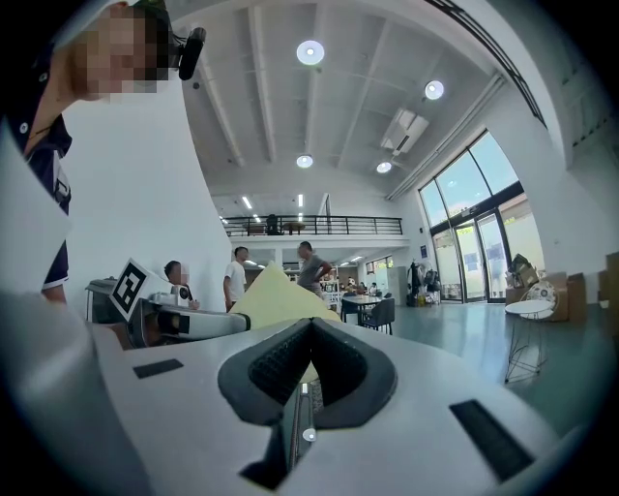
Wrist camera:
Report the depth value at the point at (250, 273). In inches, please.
roughly 294.9 inches

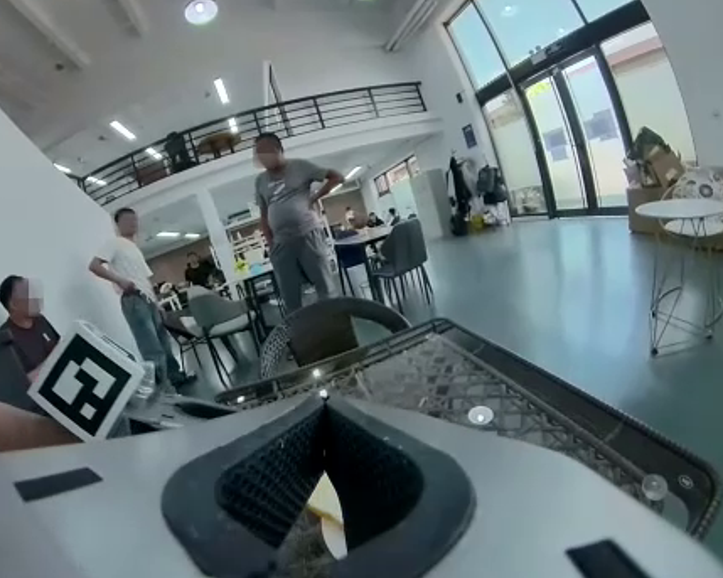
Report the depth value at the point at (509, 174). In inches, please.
roughly 172.9 inches

